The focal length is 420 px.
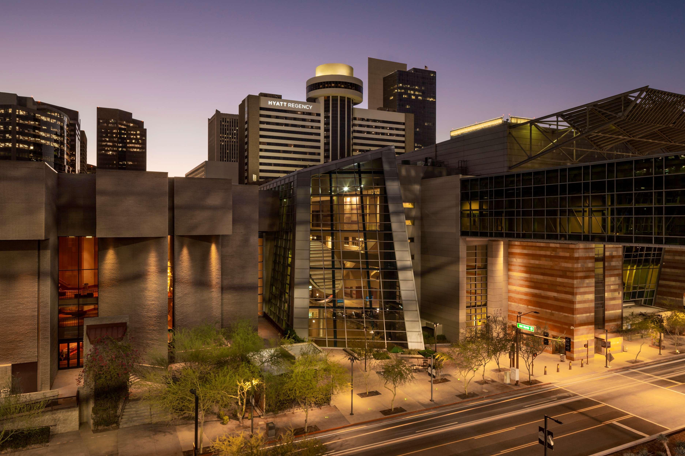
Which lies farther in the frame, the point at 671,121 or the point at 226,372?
the point at 671,121

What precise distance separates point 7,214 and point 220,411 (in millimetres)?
23126

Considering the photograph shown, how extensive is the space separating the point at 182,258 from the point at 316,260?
15811mm

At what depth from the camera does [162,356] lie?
36.1 meters

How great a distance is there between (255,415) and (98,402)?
11558mm

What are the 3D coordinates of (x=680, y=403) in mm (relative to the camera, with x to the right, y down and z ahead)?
(28566, 14832, 35424)

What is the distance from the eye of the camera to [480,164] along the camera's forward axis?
5909 cm

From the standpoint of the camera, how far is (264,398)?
32.6 m

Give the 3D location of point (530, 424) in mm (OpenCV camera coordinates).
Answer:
(14214, 14850, 31780)

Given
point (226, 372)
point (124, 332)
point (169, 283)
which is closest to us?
point (226, 372)

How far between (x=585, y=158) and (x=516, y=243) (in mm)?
18425

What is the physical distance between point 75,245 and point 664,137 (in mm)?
70297

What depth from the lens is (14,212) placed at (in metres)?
33.9

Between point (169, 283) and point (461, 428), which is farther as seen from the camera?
point (169, 283)

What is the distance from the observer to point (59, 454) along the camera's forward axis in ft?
89.0

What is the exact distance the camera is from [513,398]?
37.4m

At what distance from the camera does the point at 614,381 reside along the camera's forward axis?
41.4 meters

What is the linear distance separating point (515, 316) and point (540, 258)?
8939 millimetres

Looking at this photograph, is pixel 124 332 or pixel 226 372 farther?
pixel 124 332

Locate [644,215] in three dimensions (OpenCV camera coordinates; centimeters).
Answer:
(2697, -111, 3749)

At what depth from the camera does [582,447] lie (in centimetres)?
2796

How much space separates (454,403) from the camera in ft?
118

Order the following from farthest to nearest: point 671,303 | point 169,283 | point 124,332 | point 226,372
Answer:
point 671,303 → point 169,283 → point 124,332 → point 226,372
